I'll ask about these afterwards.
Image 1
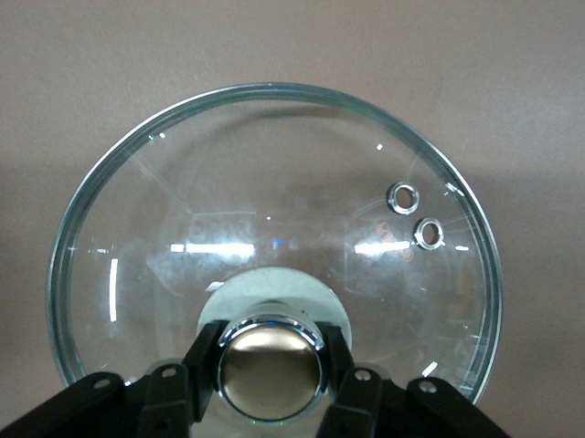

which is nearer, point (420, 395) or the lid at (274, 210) point (420, 395)
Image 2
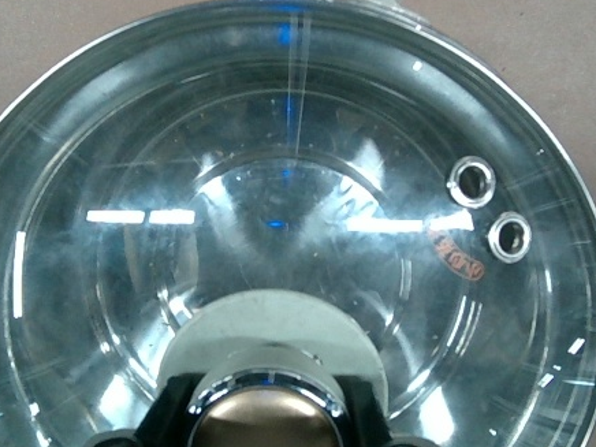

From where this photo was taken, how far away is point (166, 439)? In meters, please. 0.129 m.
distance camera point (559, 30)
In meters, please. 0.289 m.
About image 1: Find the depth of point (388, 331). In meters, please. It's 0.226 m away.
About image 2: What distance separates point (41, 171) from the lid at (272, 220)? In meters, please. Looks like 0.087 m.
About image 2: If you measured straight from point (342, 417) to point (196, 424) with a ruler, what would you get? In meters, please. Straight line: 0.036 m.
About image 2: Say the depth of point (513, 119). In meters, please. The depth is 0.179 m.
